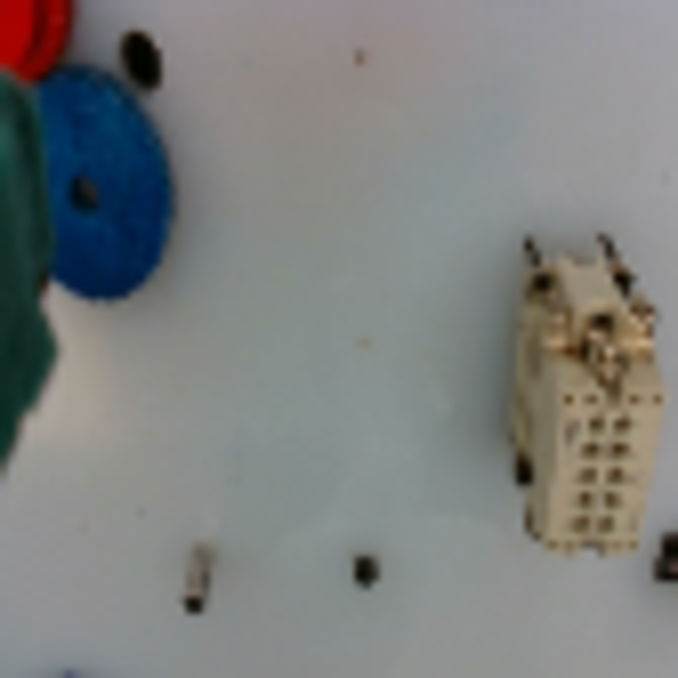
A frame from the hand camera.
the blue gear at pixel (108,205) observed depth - 27.0 cm.
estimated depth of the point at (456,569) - 30.1 cm.
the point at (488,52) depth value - 24.1 cm.
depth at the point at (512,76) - 24.3 cm.
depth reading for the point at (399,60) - 24.4 cm.
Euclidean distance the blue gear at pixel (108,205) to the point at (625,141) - 23.6 cm.
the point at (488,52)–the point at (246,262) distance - 14.2 cm.
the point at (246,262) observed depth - 27.7 cm.
